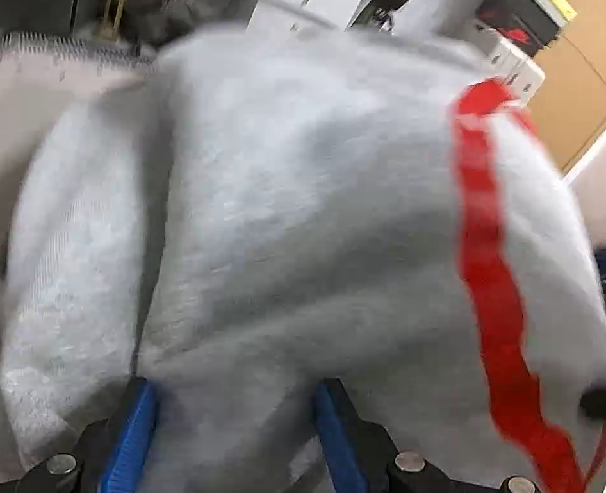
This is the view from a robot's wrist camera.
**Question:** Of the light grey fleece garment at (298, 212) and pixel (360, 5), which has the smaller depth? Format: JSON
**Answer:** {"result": "light grey fleece garment at (298, 212)"}

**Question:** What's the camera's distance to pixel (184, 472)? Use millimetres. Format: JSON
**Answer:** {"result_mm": 91}

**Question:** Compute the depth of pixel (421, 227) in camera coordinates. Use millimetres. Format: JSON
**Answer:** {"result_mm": 123}

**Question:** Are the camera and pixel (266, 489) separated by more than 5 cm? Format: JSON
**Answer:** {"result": true}

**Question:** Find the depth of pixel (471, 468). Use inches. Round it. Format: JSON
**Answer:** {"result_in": 4}

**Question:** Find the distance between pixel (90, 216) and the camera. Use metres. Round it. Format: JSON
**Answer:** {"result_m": 0.10}

